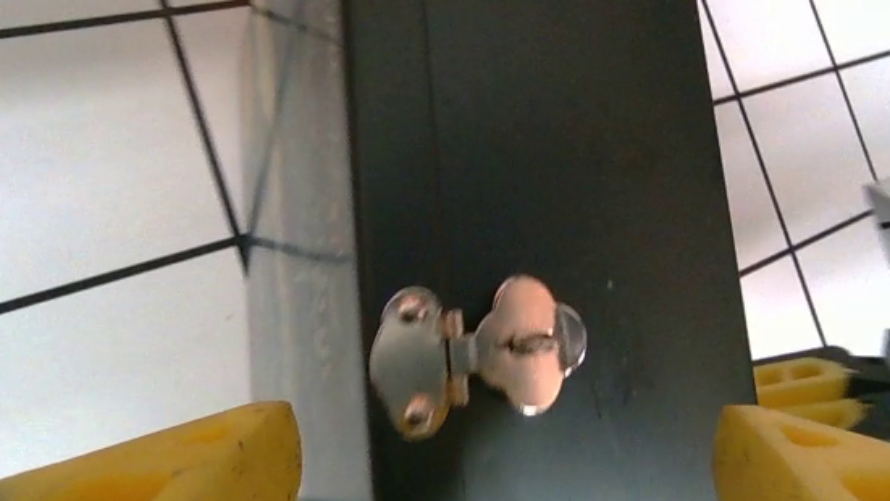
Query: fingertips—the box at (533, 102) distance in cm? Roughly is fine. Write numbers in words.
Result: six centimetres
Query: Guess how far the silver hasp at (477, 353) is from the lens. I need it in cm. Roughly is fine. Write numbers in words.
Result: eleven centimetres
